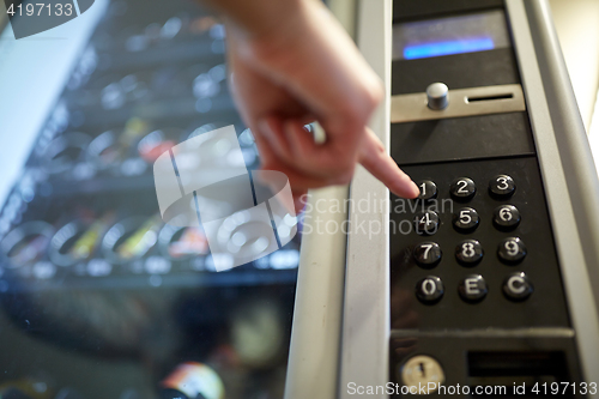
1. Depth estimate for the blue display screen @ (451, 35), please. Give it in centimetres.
roughly 45.1 cm
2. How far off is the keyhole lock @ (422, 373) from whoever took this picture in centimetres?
roughly 31.9 cm
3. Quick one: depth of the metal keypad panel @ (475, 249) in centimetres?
roughly 34.4 cm
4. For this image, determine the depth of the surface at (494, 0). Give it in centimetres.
roughly 45.6 cm
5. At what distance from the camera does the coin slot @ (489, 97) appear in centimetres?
roughly 40.8 cm
